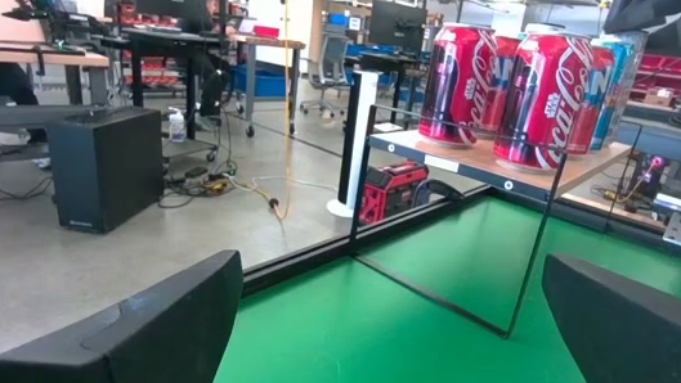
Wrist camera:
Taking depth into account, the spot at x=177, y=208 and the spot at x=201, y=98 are 4 ft apart.
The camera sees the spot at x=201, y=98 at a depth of 11 ft.
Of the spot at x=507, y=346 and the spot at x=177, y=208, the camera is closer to the spot at x=507, y=346.
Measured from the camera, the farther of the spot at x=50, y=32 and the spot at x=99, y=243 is the spot at x=50, y=32.
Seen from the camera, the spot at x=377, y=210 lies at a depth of 8 ft.
